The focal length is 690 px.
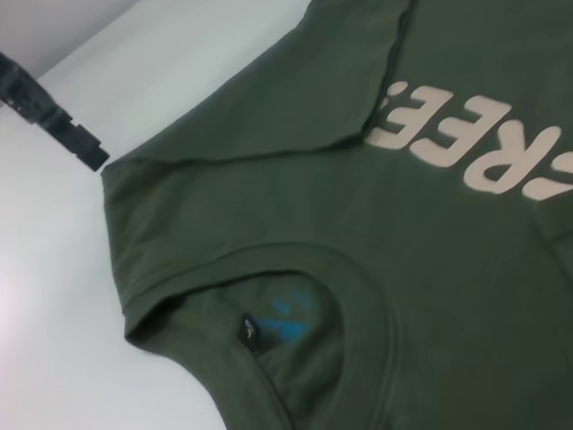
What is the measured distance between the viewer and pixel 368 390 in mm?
287

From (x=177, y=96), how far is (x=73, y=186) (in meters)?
0.115

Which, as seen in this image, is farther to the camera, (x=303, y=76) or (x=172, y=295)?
(x=303, y=76)

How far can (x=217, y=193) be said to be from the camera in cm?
45.0

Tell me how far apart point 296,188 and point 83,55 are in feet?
1.571

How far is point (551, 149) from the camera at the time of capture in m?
0.338

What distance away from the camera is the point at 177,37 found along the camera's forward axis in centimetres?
69.8

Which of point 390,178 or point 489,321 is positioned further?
point 390,178

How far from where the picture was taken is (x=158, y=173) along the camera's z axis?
499mm

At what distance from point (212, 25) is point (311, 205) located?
1.124 ft

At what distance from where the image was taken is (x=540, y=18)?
420 millimetres

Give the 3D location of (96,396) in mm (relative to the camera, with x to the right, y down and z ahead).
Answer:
(-101, 96, 373)

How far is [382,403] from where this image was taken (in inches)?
11.04

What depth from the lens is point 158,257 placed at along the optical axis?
0.422 m

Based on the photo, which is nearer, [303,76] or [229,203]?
[229,203]

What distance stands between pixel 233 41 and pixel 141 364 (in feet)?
1.129

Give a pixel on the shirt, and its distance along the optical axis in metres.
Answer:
(433, 313), 0.301 metres

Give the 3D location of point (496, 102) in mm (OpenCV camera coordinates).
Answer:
(116, -62, 384)
